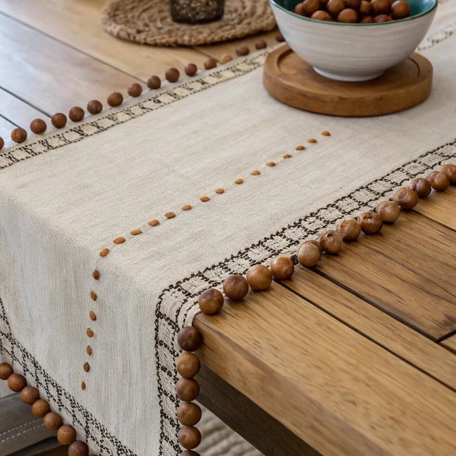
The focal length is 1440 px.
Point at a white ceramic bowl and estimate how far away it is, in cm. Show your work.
Position in the image: (352, 38)
Endpoints: (278, 25), (427, 29)
Size in the image = √((427 − 278)² + (29 − 25)²) = 149 px
Actual size ≈ 13.9 cm
Distance from the camera = focal length × actual size ÷ size in the image = 1440 × 13.9 ÷ 149 = 134.3 cm
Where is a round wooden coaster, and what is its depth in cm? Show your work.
Position in the image: (346, 95)
Endpoints: (263, 82), (430, 90)
Size in the image = √((430 − 263)² + (90 − 82)²) = 167 px
Actual size ≈ 15.8 cm
Distance from the camera = focal length × actual size ÷ size in the image = 1440 × 15.8 ÷ 167 = 136.2 cm
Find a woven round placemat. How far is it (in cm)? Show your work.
Position in the image: (169, 33)
Endpoints: (103, 21), (274, 18)
Size in the image = √((274 − 103)² + (21 − 18)²) = 171 px
Actual size ≈ 18.7 cm
Distance from the camera = focal length × actual size ÷ size in the image = 1440 × 18.7 ÷ 171 = 157.5 cm
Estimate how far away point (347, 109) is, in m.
1.344
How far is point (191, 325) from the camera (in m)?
1.128
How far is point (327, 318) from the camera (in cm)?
112.3
